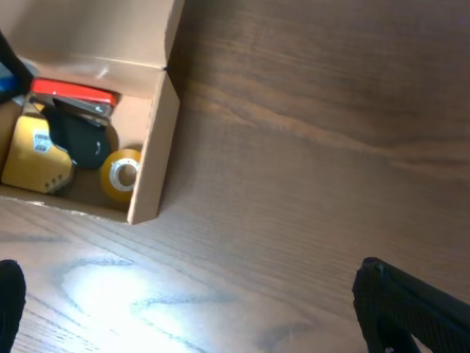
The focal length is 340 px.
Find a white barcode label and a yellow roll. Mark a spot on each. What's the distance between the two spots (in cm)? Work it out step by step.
White barcode label: pixel (41, 135), depth ~ 38.4 cm
Yellow roll: pixel (126, 158), depth ~ 36.7 cm
Gap in the image plane ~ 10.1 cm
Depth gap = 38.4 - 36.7 = 1.7 cm
Straight-line distance = sqrt(gap in the image plane**2 + depth gap**2) = sqrt(10.1**2 + 1.7**2) = 10.2 cm
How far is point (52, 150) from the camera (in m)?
0.380
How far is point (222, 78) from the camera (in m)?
0.385
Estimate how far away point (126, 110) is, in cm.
39.0
